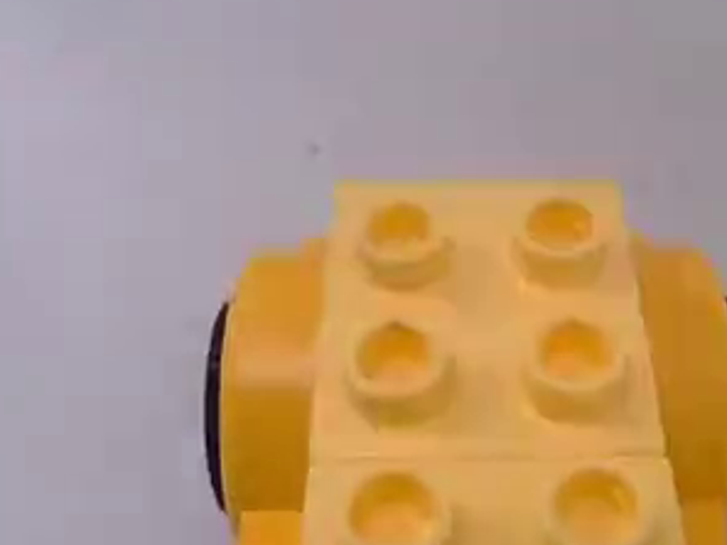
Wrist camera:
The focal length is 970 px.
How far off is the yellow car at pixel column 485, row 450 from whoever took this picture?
Maybe 8.2 centimeters.
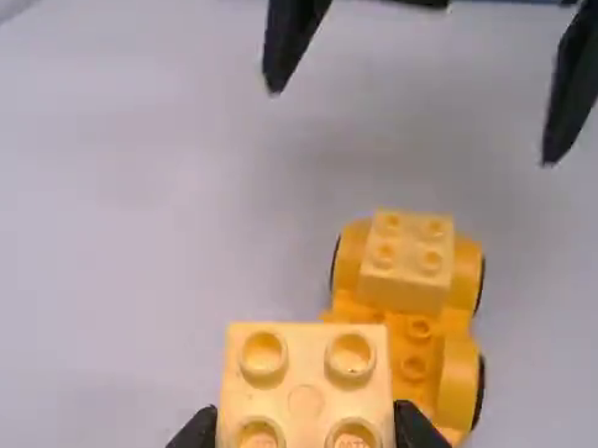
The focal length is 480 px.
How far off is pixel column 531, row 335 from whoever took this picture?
Maybe 19.4 centimeters.
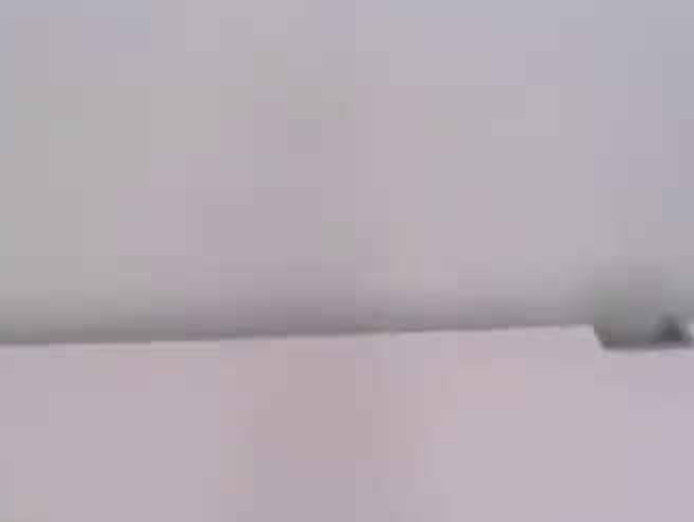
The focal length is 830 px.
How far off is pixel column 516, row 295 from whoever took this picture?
Maybe 62.6 centimeters.
